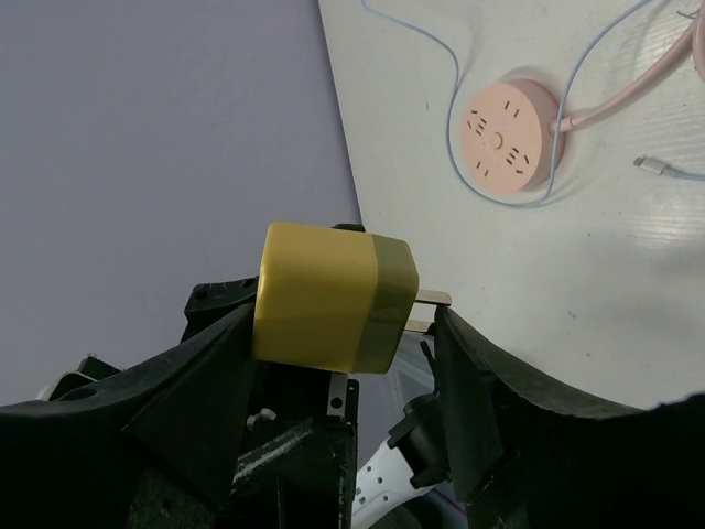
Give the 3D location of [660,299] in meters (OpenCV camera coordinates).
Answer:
(0.235, 0.029, 0.336)

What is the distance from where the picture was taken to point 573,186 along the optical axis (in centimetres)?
37.4

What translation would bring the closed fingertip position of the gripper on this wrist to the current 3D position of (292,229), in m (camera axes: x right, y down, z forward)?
(-0.015, -0.028, -0.018)

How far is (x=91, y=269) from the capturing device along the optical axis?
56.5 cm

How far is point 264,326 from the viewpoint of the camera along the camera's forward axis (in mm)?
127

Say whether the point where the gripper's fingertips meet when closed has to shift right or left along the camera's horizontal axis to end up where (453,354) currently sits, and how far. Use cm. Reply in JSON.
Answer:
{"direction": "right", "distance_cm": 2.9}

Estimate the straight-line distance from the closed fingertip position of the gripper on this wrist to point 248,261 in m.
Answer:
0.538

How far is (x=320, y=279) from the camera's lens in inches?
4.72

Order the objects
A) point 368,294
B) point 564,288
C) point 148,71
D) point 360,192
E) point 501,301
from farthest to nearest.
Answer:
point 360,192 > point 148,71 > point 501,301 > point 564,288 > point 368,294

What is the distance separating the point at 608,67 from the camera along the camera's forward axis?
0.321 m

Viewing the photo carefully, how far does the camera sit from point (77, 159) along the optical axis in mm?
546

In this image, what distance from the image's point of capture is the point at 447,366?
0.121 meters

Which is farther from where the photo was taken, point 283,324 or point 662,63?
point 662,63

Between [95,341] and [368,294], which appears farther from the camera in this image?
[95,341]

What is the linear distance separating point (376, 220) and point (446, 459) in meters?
0.372

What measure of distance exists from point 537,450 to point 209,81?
2.175 ft

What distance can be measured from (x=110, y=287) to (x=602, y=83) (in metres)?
0.602

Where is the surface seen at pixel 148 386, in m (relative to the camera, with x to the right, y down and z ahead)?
(-0.040, 0.023, 0.081)

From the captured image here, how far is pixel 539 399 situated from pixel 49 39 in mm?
676

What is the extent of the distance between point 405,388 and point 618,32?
1.995 feet

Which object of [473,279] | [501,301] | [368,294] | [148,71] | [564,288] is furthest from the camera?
[148,71]

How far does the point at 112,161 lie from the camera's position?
1.851ft

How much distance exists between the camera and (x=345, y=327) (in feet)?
0.419

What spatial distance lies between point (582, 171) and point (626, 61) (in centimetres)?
8.7

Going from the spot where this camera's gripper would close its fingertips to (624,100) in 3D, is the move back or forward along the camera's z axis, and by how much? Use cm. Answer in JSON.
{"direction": "forward", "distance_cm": 16.4}

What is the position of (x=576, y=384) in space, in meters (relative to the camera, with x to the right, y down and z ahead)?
(0.216, 0.122, 0.432)
